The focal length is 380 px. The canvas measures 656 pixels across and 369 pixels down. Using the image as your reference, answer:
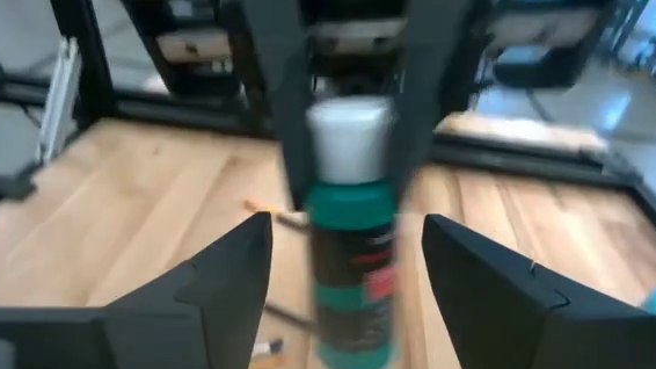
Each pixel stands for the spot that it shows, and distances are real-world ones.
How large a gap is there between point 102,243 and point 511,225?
429 millimetres

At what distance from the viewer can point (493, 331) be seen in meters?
0.073

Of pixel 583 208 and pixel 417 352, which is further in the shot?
pixel 583 208

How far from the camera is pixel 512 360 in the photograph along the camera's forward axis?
2.64 inches

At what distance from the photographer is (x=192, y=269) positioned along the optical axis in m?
0.068

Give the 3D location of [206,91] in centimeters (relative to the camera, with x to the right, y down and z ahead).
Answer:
(-5.9, -4.6, 18.2)

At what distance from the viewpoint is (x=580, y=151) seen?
545 mm

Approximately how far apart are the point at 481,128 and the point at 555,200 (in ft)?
0.530

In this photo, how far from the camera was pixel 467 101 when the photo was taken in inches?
6.05

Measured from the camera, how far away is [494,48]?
0.154 metres

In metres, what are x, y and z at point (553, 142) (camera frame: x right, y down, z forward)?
(0.340, -0.064, 0.572)

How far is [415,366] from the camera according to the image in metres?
0.289

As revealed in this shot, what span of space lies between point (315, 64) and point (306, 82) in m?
0.050

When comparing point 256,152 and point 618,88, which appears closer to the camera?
point 256,152

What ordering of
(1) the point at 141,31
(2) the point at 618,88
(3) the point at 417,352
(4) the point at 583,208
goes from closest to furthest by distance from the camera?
(1) the point at 141,31, (3) the point at 417,352, (4) the point at 583,208, (2) the point at 618,88

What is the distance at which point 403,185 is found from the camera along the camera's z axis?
0.343 feet

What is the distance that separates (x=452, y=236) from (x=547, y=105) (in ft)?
10.952

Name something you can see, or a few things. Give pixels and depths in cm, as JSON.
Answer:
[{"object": "teal bottle", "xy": [350, 251], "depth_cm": 10.8}]
